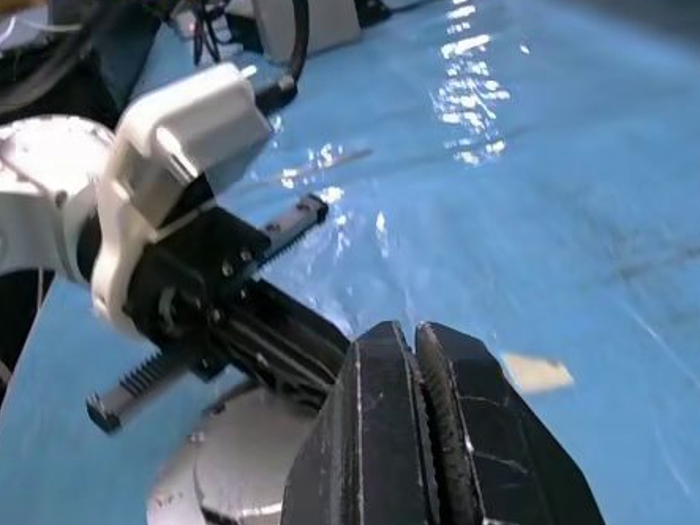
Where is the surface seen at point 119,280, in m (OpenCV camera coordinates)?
(-0.083, 0.007, 0.222)

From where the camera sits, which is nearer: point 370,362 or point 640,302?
point 370,362

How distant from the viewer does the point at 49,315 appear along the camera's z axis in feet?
1.406

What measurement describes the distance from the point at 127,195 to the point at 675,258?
0.272 meters

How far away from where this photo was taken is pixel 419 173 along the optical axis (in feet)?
1.534

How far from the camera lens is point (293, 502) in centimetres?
6.7

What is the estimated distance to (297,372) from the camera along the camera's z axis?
0.219 m

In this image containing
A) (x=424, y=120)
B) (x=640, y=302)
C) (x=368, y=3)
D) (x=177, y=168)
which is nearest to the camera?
(x=177, y=168)

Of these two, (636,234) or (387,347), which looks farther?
(636,234)

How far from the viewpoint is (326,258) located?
0.402 metres

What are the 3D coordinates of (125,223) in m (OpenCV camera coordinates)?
(-0.076, -0.013, 0.211)

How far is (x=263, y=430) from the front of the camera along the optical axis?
22.5cm

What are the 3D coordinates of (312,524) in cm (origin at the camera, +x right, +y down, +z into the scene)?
(-0.4, 2.7, 6.2)

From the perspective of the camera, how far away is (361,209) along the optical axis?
0.443 metres

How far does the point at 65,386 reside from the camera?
1.175ft

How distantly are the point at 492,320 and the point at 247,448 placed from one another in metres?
0.151

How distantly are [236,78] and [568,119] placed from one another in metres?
0.351

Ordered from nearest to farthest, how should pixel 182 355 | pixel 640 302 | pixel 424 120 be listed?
pixel 182 355
pixel 640 302
pixel 424 120

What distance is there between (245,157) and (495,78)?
0.434 metres

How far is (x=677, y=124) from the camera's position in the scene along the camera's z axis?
441 millimetres

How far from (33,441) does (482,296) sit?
0.253 metres

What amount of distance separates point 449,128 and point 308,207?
294mm

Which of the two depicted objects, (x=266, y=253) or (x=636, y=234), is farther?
(x=636, y=234)
